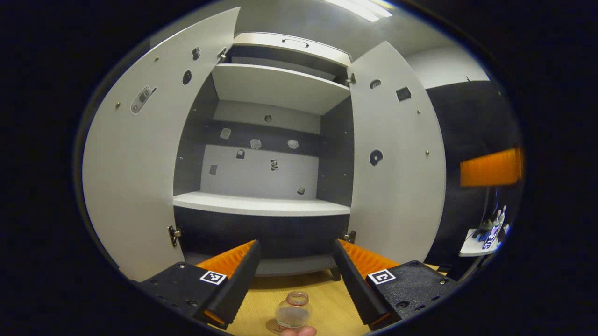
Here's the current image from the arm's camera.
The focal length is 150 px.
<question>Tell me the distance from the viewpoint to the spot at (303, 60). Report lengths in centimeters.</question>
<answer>44.0 cm</answer>
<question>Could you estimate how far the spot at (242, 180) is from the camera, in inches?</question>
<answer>21.6 in</answer>
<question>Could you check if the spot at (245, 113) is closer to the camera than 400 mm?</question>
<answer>no</answer>
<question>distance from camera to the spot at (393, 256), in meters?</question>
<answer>0.223 m</answer>
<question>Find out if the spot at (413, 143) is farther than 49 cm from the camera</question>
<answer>no</answer>
